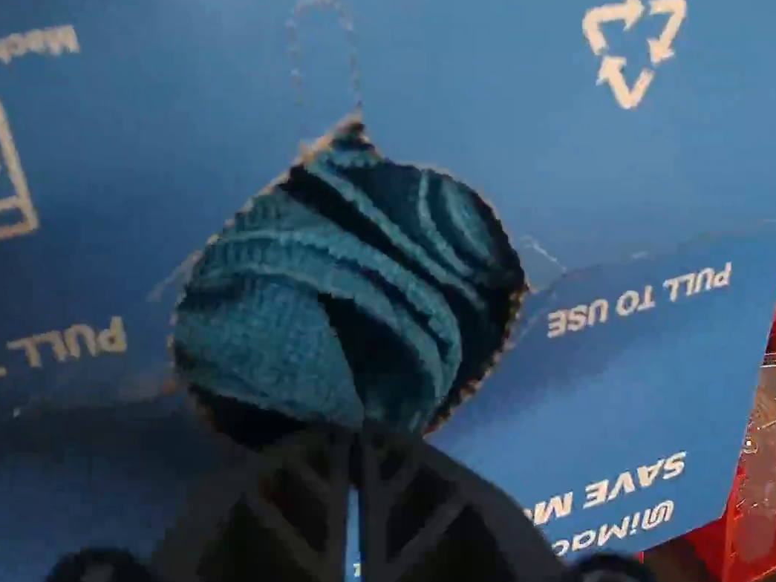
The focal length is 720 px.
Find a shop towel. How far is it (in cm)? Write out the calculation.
Pixel: (321, 299)
Opposite edges: (290, 421), (419, 167)
Apparent size = √((419 - 290)² + (421 - 167)²) = 285 px
Physical size ≈ 4.2 cm
Depth = focal length · physical size / apparent size = 720 · 4.2 / 285 = 10.6 cm
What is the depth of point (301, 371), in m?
0.106
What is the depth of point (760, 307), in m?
0.139
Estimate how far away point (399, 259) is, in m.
0.105
